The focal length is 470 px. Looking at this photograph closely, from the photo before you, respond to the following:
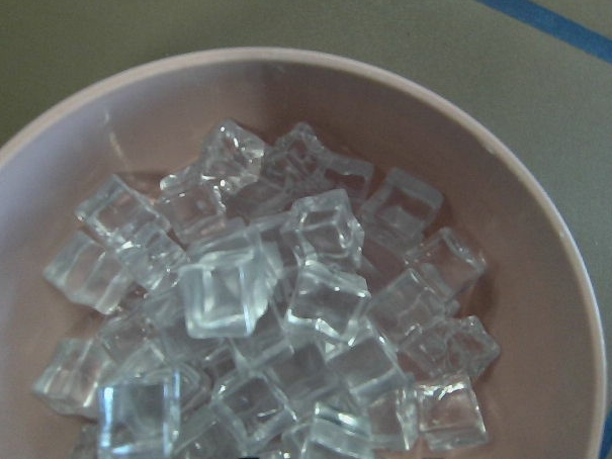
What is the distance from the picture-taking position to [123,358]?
168mm

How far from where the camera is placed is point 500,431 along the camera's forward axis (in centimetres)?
17.1

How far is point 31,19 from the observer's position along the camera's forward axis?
0.690ft

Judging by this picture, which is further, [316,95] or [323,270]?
[323,270]

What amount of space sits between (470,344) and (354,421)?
54 mm

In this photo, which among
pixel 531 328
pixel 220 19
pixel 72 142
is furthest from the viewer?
pixel 220 19

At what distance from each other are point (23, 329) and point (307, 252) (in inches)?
4.19

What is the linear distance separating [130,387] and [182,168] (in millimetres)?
79

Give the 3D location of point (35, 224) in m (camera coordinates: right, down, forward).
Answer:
(-0.089, -0.002, 0.153)

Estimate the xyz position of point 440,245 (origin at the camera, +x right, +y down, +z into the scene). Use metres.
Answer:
(0.050, 0.006, 0.173)

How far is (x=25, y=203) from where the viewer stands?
14.2 centimetres

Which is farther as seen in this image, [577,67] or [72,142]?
[577,67]

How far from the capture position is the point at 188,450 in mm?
167

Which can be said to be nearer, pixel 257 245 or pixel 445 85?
pixel 257 245

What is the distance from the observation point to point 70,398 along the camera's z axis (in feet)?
0.573

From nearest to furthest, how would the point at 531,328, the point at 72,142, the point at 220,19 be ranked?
the point at 72,142 → the point at 531,328 → the point at 220,19

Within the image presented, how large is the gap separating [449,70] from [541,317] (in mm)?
124

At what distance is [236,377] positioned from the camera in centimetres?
16.7

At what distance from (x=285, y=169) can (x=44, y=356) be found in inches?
4.59

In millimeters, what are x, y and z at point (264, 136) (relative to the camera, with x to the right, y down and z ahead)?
(-15, -34, 172)

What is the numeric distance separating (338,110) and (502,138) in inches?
4.39

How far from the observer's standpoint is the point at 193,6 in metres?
0.213

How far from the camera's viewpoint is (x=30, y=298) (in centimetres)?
16.7
